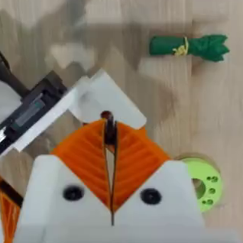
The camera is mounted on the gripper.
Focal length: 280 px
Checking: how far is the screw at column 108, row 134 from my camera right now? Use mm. 182
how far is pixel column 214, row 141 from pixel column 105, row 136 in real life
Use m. 0.283
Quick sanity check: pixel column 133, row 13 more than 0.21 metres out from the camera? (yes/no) Yes.
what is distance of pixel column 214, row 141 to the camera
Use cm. 42.2
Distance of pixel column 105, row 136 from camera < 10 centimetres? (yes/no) No.
